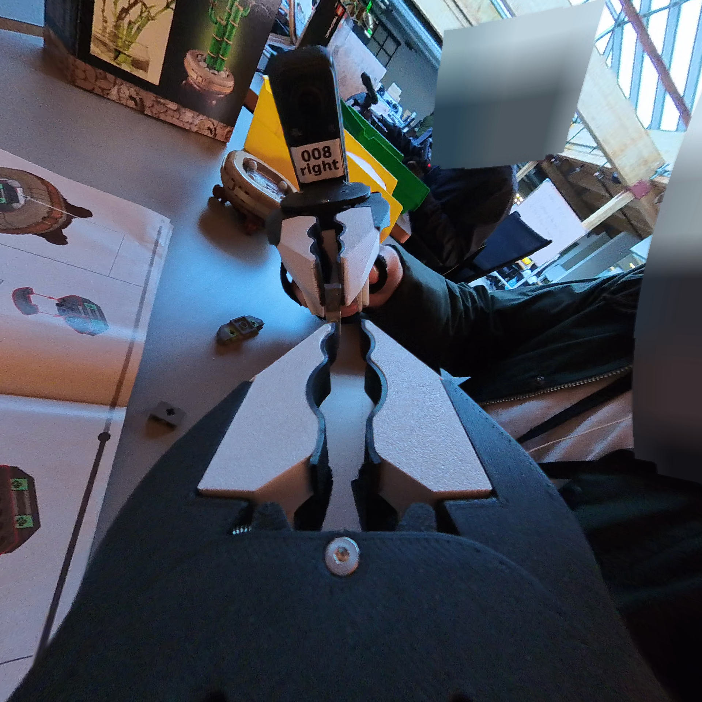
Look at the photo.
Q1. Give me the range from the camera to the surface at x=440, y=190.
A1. Around 1068 mm.

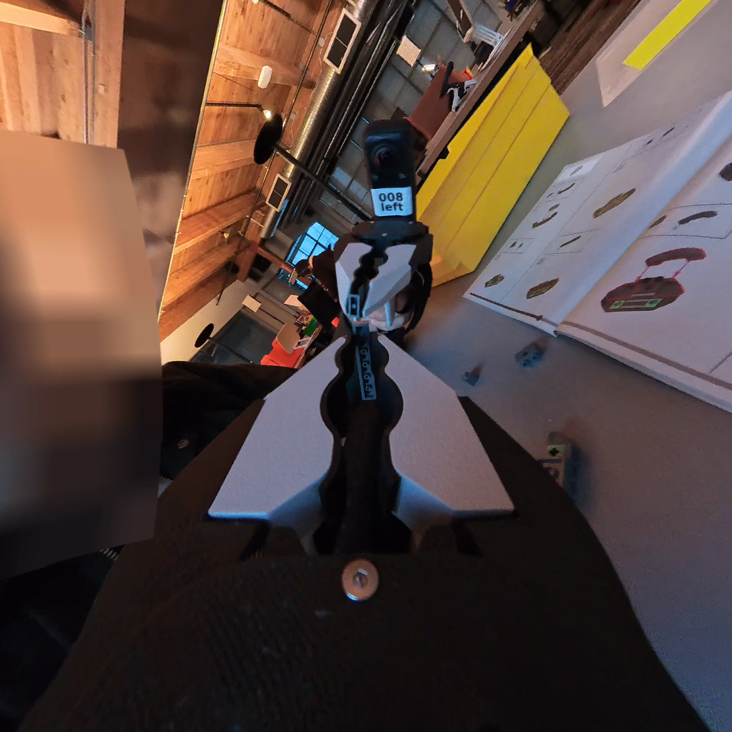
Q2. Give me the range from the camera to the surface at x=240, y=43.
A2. Around 3896 mm.

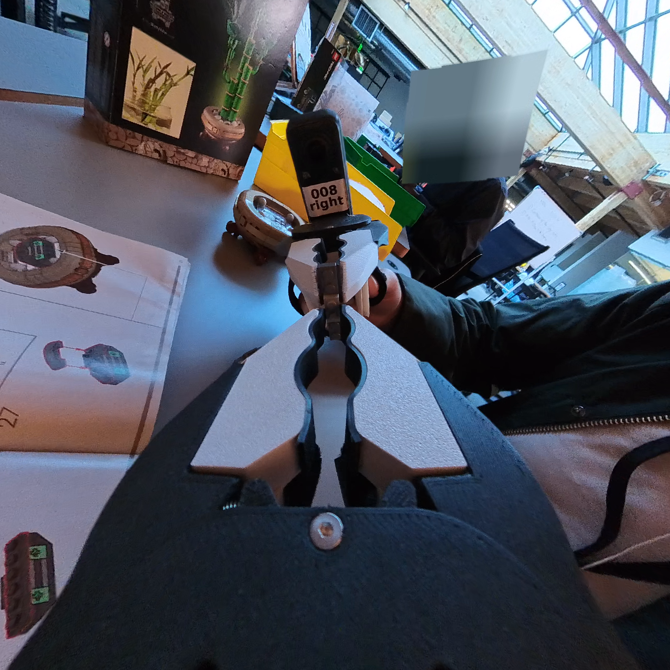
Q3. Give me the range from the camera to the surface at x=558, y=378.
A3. Around 334 mm.

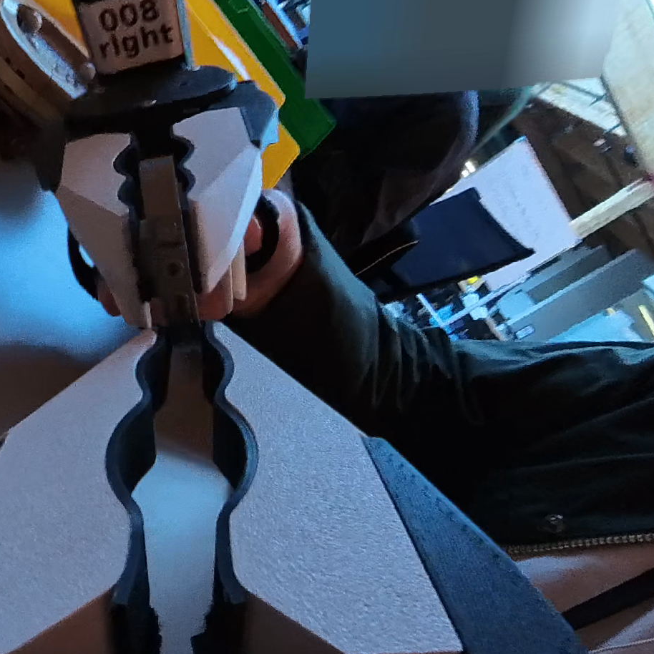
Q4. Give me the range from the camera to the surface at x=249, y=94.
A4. Around 234 mm.

